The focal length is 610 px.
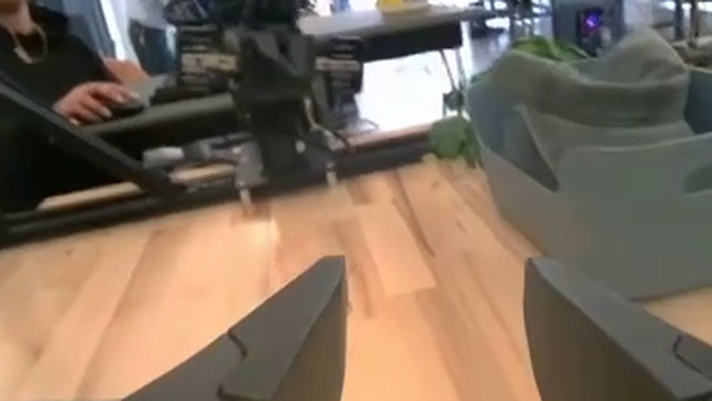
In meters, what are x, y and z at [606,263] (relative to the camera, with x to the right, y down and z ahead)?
(0.173, 0.043, 0.409)

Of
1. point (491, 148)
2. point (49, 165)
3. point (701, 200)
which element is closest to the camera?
point (701, 200)

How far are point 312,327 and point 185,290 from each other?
511 mm

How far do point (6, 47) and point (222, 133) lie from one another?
16.62 inches

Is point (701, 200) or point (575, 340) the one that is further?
point (701, 200)

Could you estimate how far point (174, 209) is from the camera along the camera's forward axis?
761 mm

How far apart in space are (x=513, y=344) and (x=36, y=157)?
710mm

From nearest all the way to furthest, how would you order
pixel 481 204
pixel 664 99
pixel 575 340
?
pixel 575 340, pixel 664 99, pixel 481 204

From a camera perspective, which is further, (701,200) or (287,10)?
(287,10)

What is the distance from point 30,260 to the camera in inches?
27.49

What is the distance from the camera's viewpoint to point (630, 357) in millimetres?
69

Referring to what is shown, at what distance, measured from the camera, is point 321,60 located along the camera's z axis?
1.984ft

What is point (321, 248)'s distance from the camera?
1.934 feet

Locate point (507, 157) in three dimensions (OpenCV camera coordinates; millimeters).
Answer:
(135, -38, 527)

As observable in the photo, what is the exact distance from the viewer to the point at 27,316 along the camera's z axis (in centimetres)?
56.5

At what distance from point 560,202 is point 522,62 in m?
0.133

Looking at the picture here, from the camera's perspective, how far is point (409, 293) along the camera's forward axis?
483mm

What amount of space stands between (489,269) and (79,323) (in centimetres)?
35.4

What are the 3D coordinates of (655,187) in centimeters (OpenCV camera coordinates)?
(18.7, -0.8, 36.7)

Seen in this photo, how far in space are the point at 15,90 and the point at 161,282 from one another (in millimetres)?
319

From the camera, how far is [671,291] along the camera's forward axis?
406 mm

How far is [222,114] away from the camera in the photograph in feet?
3.483

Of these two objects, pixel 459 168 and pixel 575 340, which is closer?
pixel 575 340
